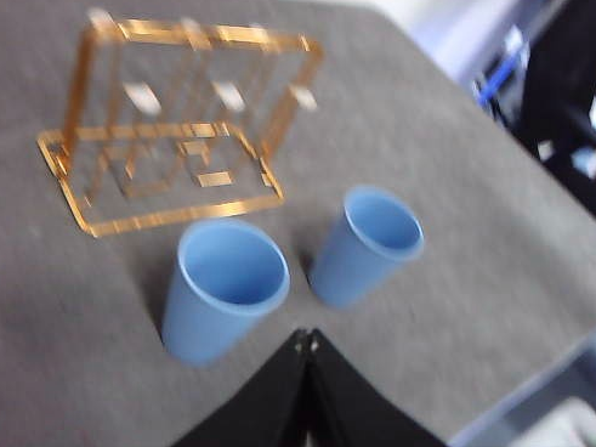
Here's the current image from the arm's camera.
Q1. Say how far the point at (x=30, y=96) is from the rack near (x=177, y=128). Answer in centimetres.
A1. The distance is about 15 cm.

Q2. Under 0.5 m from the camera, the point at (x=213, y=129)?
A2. No.

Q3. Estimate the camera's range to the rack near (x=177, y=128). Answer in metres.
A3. 0.64 m from the camera.

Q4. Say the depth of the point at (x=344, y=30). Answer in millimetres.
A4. Roughly 1011 mm.

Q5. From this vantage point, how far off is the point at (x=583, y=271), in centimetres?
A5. It's about 80 cm away.

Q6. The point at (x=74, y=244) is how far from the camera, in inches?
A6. The camera is 19 in from the point at (x=74, y=244).

